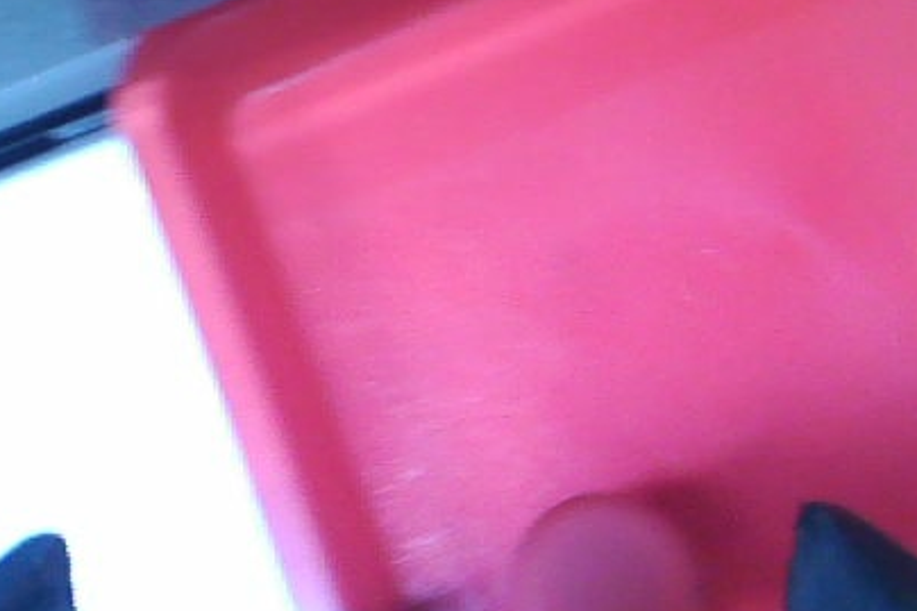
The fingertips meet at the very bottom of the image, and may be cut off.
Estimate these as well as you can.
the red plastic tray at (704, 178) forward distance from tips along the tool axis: 20.9 cm
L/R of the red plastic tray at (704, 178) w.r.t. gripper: right
